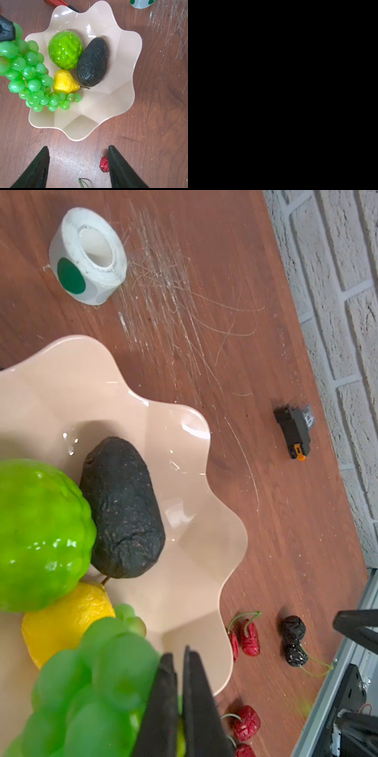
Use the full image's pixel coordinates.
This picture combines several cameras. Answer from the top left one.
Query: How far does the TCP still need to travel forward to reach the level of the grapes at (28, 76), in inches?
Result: 4 in
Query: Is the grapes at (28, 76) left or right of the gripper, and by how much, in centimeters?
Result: 8 cm left
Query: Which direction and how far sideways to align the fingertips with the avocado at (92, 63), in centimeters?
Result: 3 cm right
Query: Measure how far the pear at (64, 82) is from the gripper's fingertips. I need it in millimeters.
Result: 141 mm
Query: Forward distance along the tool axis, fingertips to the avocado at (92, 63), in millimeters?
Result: 130 mm
